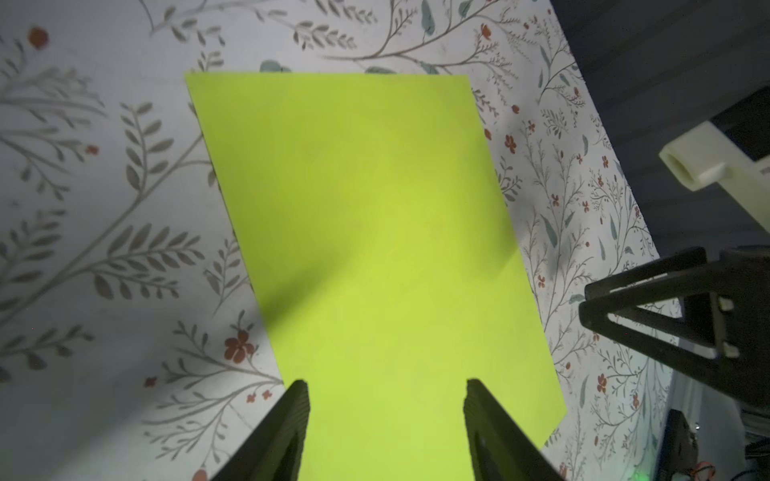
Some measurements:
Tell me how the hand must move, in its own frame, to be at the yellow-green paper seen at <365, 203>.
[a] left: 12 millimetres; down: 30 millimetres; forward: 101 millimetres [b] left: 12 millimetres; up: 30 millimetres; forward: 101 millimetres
b
